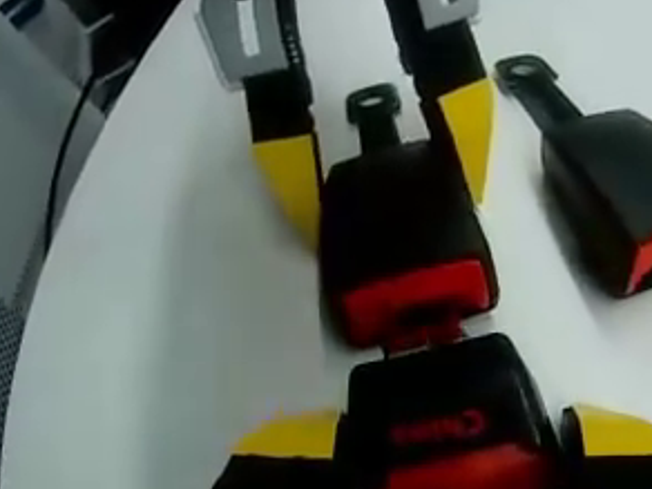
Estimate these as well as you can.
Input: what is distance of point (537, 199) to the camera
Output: approx. 17.0cm
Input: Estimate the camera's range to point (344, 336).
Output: approx. 14.8cm
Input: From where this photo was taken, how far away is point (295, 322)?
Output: approx. 16.9cm
